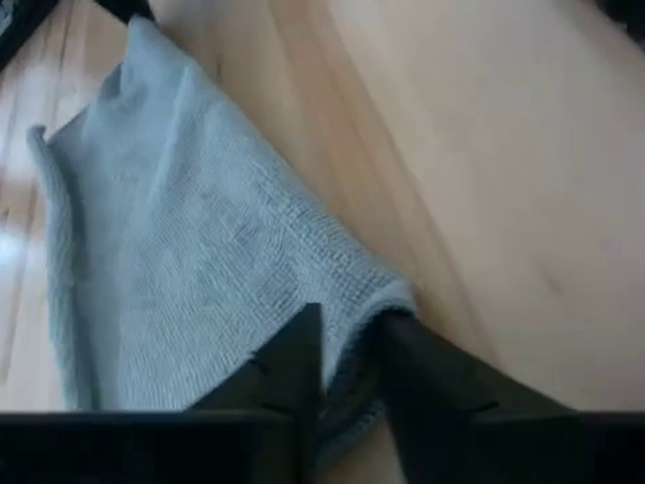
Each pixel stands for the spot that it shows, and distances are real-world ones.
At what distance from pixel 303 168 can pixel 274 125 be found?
0.088ft

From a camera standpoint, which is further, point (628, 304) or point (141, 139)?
point (141, 139)

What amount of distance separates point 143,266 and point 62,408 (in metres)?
0.078

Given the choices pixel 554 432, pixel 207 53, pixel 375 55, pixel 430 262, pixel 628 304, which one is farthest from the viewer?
pixel 207 53

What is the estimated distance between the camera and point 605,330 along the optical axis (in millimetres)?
87

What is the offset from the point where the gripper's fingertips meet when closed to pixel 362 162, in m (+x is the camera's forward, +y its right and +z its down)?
(0.023, 0.005, -0.044)

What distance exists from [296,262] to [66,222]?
0.158 meters

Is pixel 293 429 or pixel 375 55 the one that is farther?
pixel 375 55

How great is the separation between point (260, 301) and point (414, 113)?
73 mm

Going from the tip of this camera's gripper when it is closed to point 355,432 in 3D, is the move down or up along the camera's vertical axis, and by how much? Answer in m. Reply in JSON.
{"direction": "down", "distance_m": 0.027}

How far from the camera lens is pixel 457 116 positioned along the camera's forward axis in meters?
0.117

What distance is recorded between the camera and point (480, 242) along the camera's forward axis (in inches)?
4.10

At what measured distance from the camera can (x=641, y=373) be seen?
0.082m

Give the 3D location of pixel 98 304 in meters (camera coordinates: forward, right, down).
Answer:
(0.192, -0.101, 0.028)

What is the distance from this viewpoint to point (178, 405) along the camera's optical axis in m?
0.146

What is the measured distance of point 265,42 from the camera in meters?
0.183

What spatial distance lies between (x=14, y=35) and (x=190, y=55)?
0.341m

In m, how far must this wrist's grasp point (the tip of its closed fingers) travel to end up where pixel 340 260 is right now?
0.018

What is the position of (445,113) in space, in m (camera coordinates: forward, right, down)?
(0.120, 0.033, -0.035)

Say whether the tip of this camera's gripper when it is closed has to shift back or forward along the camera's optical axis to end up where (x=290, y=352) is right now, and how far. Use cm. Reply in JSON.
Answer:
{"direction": "back", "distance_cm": 3.3}

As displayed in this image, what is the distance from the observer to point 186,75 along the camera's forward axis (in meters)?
0.202

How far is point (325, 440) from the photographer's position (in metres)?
0.107

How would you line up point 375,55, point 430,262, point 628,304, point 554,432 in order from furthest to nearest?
point 375,55
point 430,262
point 628,304
point 554,432

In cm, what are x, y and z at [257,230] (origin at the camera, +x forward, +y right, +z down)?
(14.6, -2.2, -0.4)

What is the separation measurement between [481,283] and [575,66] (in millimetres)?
56

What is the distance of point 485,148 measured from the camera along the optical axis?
0.110 metres

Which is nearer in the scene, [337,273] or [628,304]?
[628,304]
